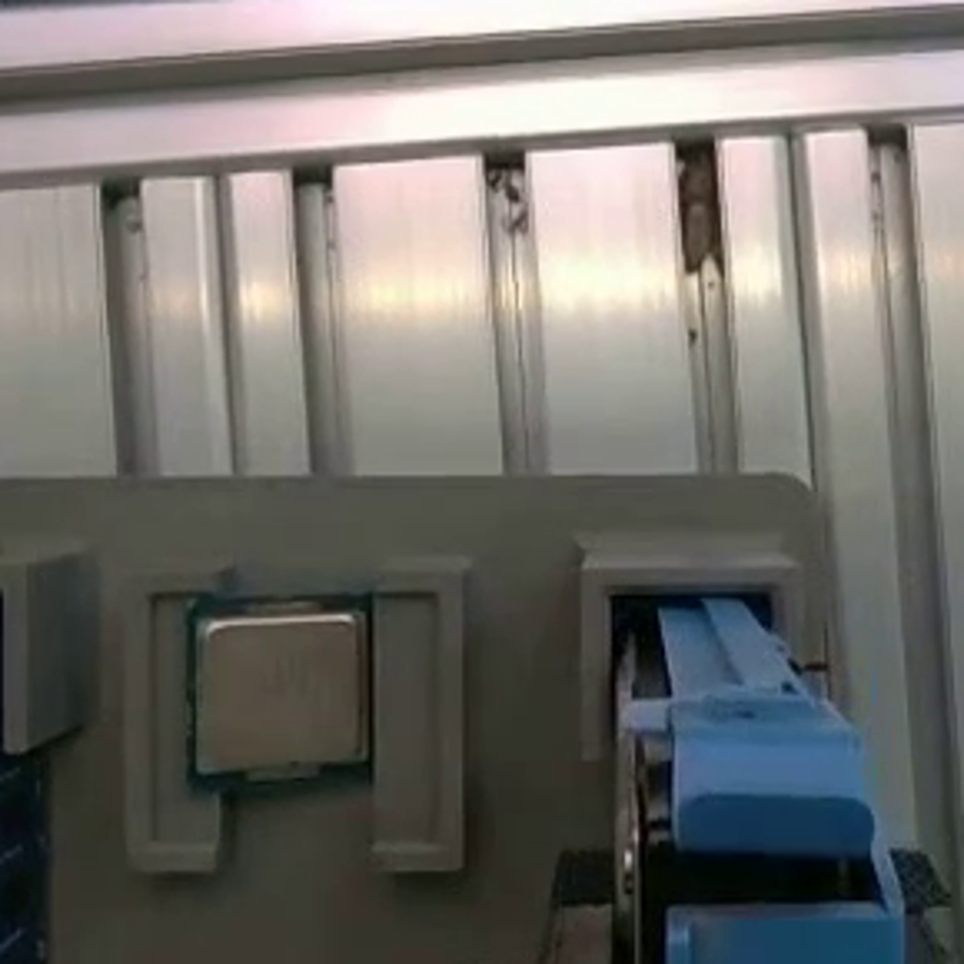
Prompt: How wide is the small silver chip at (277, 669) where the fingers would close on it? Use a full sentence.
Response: The real width of the small silver chip at (277, 669) is roughly 3.2 cm.

